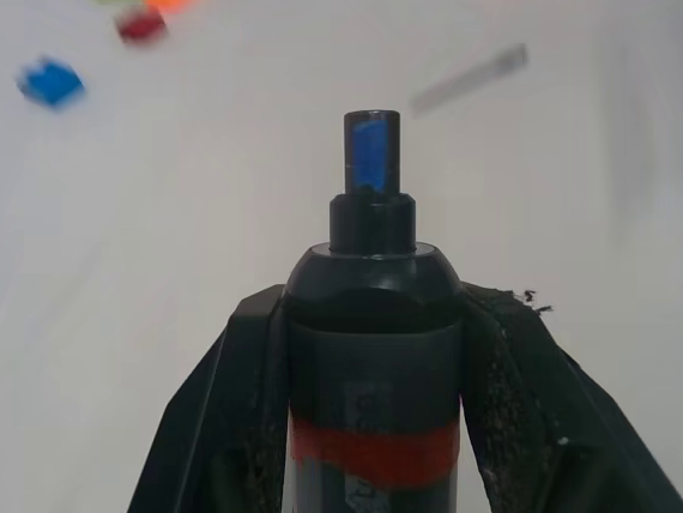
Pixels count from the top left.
Along the camera's viewing axis, point [378, 257] is 84 millimetres out.
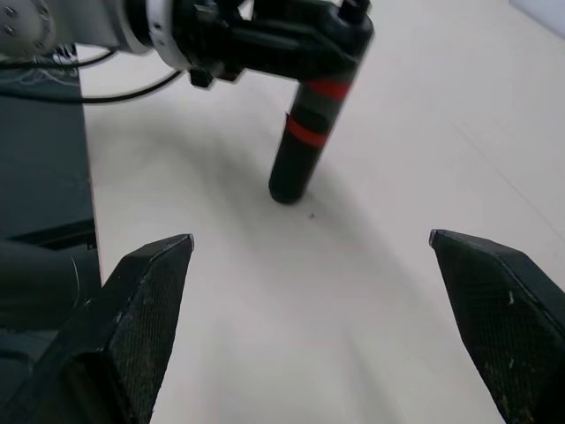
Along the camera's viewing axis, point [537, 349] is 61 millimetres out.
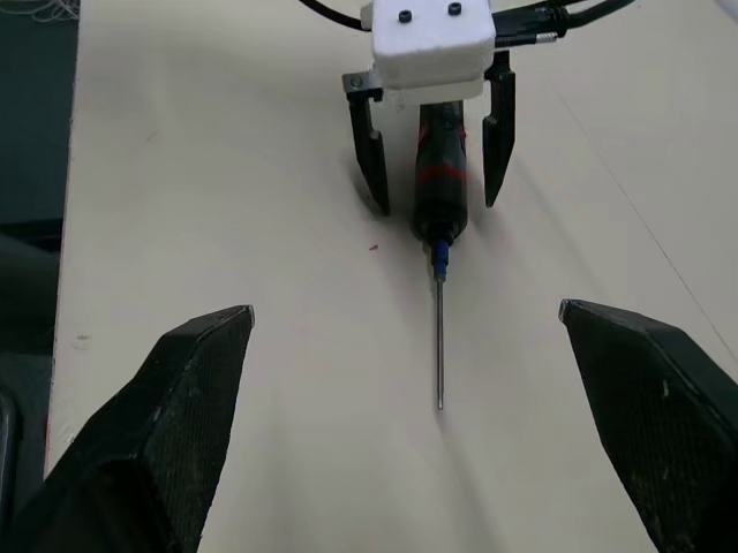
Along the camera's viewing axis, point [389, 230] is 284 millimetres out.
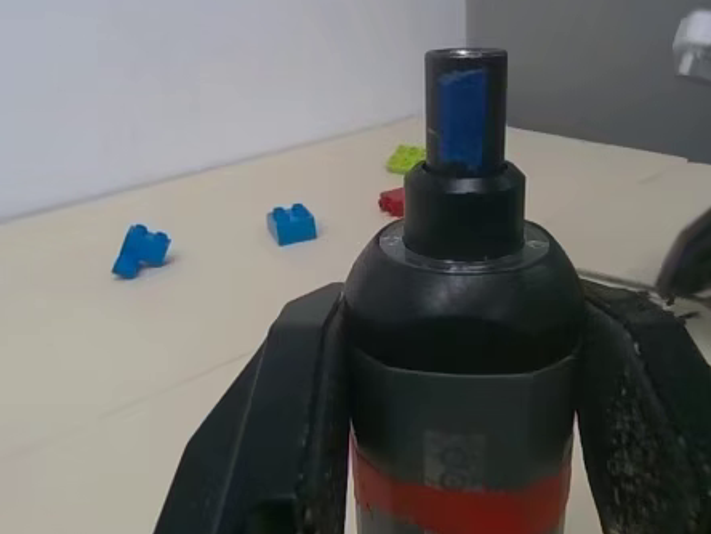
Along the camera's viewing axis, point [298, 440] is 64 millimetres out.
